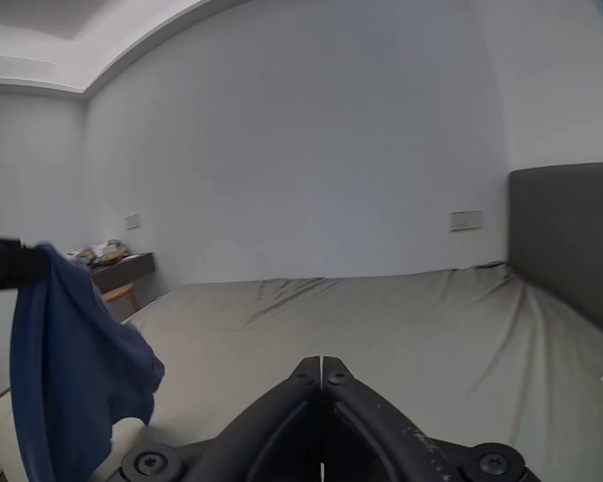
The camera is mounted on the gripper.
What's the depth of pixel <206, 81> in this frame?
about 51 in
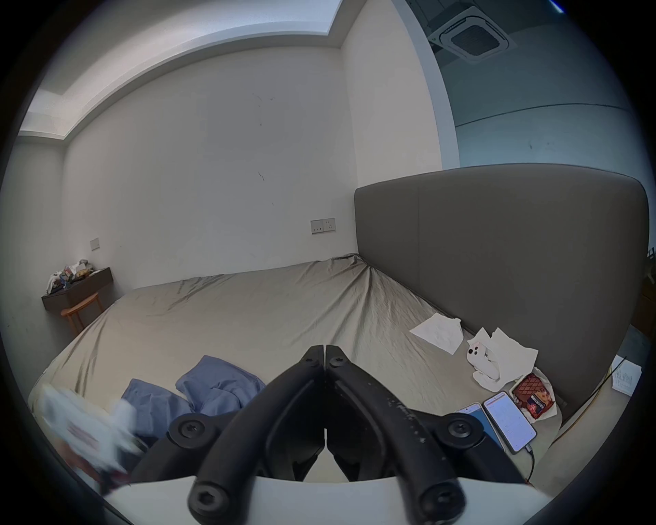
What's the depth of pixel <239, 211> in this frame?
about 48 in
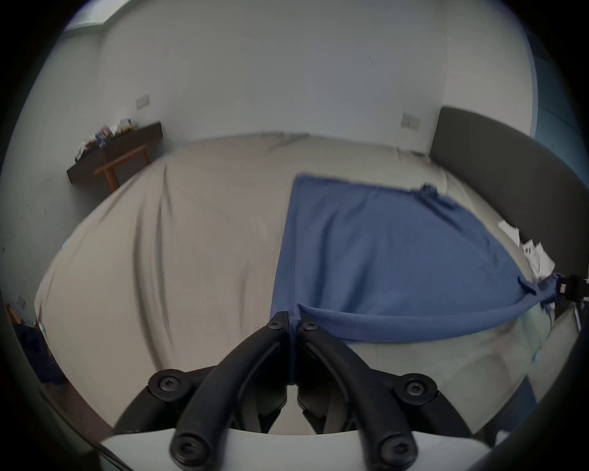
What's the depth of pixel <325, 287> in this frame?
about 9 in
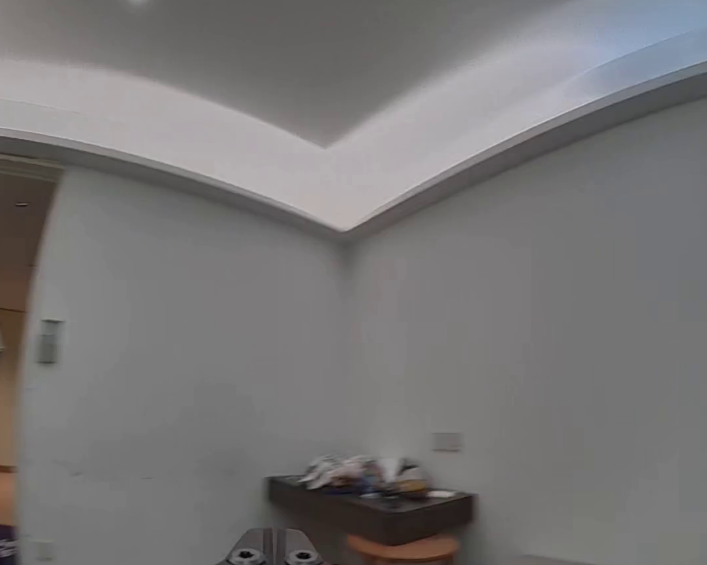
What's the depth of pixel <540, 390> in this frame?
about 59 in
